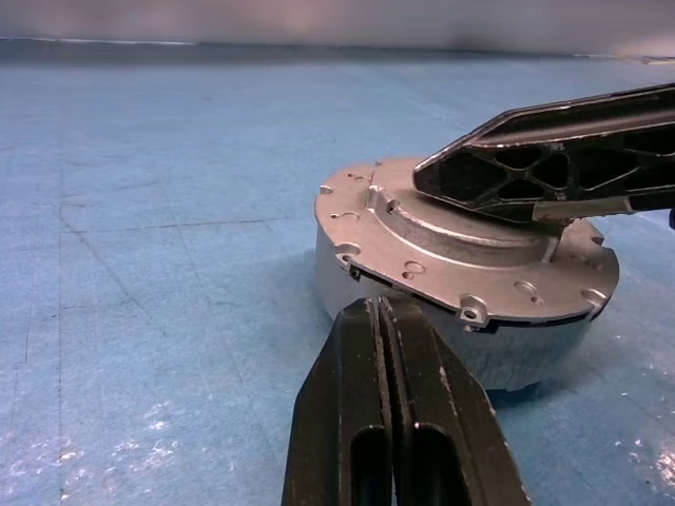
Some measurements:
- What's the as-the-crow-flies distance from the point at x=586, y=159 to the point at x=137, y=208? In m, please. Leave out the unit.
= 0.184
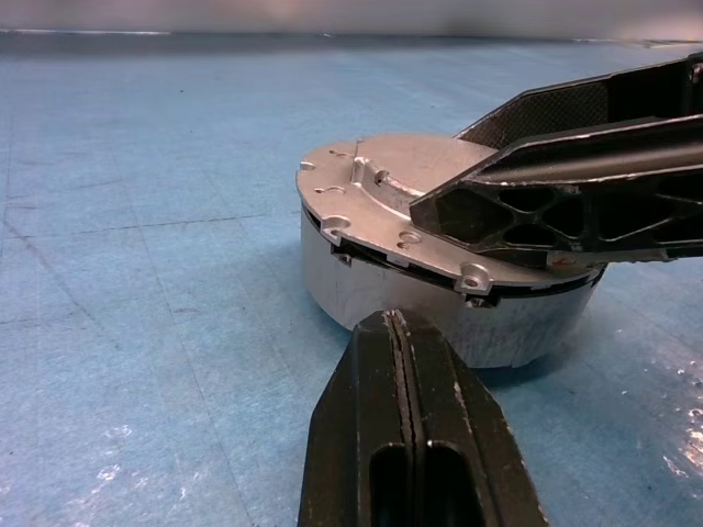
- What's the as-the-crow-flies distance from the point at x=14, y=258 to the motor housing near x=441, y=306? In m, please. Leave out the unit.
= 0.152
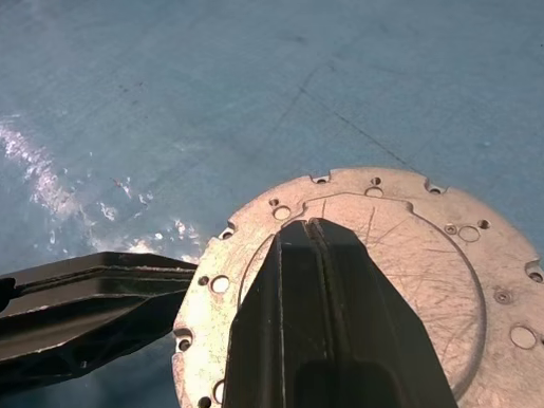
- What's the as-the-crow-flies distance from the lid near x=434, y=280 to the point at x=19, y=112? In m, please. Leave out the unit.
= 0.305
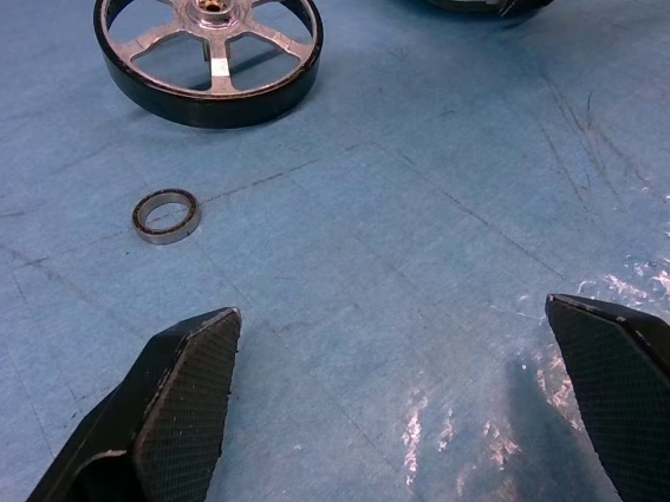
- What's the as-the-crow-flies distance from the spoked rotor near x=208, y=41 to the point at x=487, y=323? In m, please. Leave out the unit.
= 0.140
